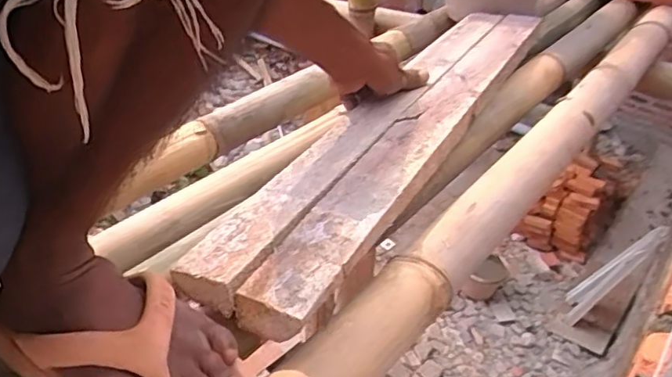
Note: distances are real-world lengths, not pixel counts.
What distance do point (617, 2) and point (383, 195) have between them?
36.32 inches

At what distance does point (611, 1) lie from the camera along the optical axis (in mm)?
1204

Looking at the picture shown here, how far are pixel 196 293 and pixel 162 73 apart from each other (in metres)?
0.24

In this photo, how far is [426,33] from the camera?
111.2 centimetres

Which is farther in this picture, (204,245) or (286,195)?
(286,195)

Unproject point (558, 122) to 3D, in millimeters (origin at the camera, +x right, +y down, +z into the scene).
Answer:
(293, -87, 794)

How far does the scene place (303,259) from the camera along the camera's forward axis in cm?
47.1

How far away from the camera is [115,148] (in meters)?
0.29

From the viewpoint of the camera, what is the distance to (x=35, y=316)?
1.239 feet

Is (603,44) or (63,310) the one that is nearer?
(63,310)

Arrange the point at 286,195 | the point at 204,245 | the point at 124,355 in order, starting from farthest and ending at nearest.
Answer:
the point at 286,195 > the point at 204,245 > the point at 124,355

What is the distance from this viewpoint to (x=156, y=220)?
1.996 feet

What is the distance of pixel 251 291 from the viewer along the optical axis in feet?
1.45

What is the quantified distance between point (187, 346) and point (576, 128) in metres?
0.57

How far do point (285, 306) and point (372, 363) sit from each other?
0.271ft

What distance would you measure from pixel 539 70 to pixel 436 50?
0.18 m

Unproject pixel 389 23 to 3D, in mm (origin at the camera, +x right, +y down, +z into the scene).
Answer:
(117, -361, 1312)

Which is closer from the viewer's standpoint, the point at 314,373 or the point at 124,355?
the point at 124,355

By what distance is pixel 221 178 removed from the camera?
680 mm

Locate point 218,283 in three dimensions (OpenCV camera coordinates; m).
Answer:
(-0.087, 0.070, 0.442)

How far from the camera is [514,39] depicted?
0.90 m

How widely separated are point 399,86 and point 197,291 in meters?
0.37

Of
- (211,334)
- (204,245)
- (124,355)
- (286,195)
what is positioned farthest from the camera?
(286,195)
